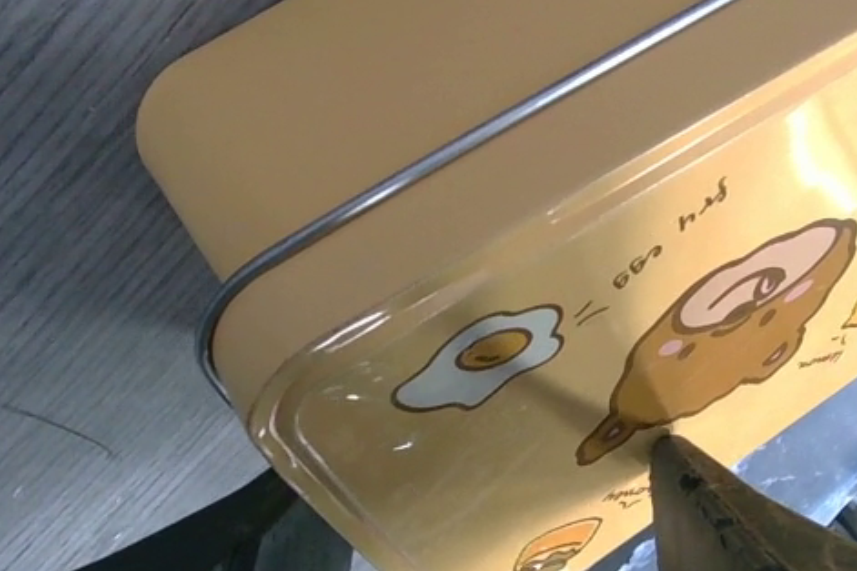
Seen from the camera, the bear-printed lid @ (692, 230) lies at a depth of 0.098 m.
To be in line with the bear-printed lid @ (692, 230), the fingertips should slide 0.024 m right.
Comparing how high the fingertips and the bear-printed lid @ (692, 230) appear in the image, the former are lower.
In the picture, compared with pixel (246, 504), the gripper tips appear higher.
